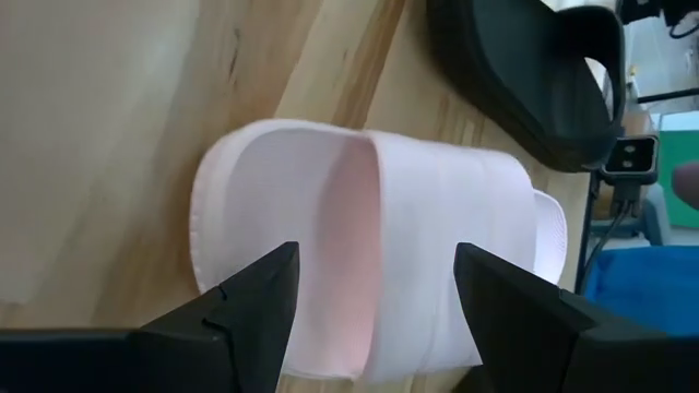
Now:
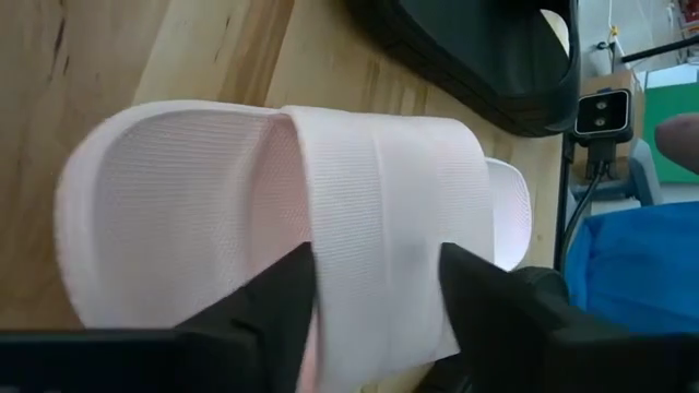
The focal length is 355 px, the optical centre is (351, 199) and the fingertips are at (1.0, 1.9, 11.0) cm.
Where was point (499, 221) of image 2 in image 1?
[541, 243]
